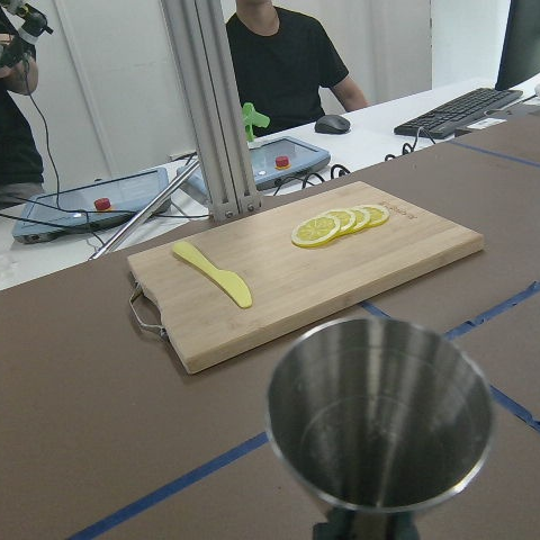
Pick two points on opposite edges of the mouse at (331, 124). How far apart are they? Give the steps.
Physical size ≈ 9.5 cm
Opposite edges: (315, 124), (350, 124)
Apparent size = 350 − 315 = 35 px
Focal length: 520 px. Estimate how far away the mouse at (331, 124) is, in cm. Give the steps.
Depth = focal length × physical size / apparent size = 520 × 9.5 / 35 = 141.1 cm
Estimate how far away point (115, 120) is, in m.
2.37
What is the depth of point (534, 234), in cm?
57.7
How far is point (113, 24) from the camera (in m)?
2.22
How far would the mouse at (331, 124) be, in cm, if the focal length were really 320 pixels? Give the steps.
Depth = focal length × physical size / apparent size = 320 × 9.5 / 35 = 86.9 cm
